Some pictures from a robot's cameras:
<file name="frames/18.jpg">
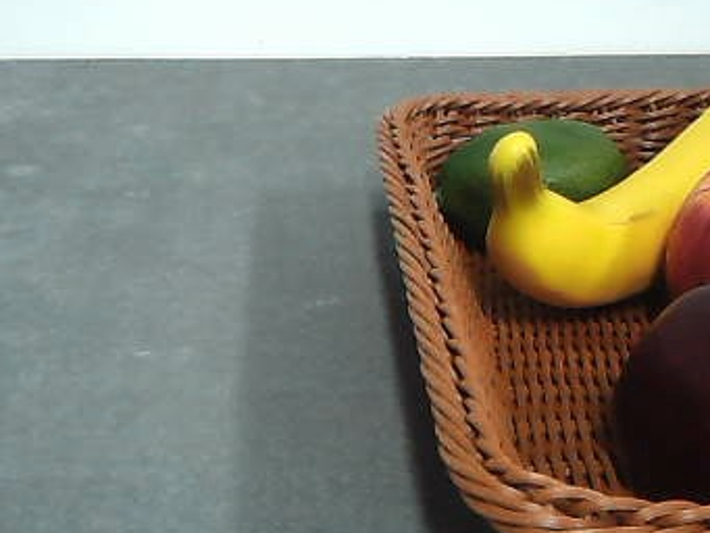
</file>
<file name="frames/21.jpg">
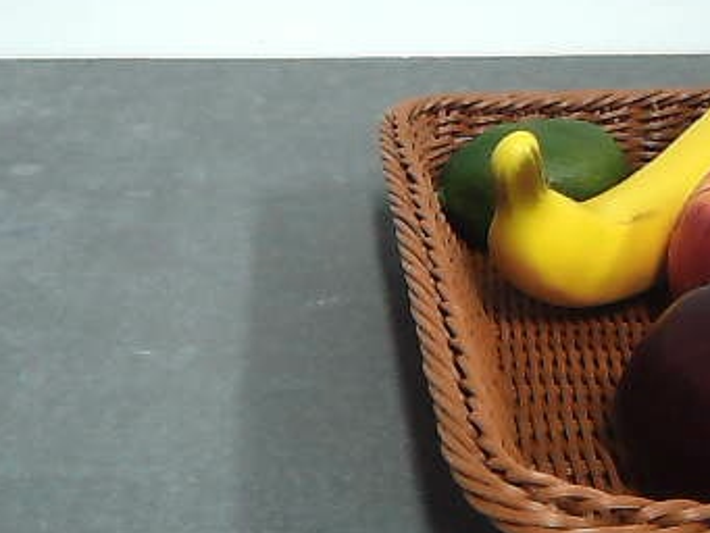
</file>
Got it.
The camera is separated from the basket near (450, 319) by 277 millimetres.
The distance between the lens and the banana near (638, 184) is 384 millimetres.
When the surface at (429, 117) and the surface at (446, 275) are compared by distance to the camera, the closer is the surface at (446, 275).
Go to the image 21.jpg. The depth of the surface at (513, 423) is 319 millimetres.
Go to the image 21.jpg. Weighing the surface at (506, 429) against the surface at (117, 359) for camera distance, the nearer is the surface at (506, 429).
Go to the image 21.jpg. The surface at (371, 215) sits 483 millimetres from the camera.
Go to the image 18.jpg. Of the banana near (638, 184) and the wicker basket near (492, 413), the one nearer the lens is the wicker basket.
